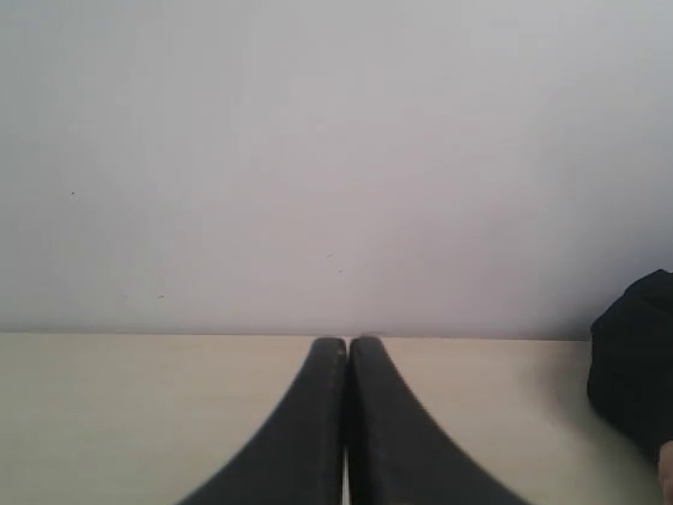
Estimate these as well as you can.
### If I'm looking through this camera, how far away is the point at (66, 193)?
Maybe 61.9cm.

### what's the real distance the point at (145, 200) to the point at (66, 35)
I'd say 17.5cm.

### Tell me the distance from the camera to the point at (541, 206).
About 65.8cm.

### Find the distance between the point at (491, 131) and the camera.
Close to 61.7cm.

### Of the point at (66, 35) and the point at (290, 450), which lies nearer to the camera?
The point at (290, 450) is closer to the camera.

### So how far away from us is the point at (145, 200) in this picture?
I'd say 62.7cm.

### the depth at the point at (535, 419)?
56.6cm, roughly.

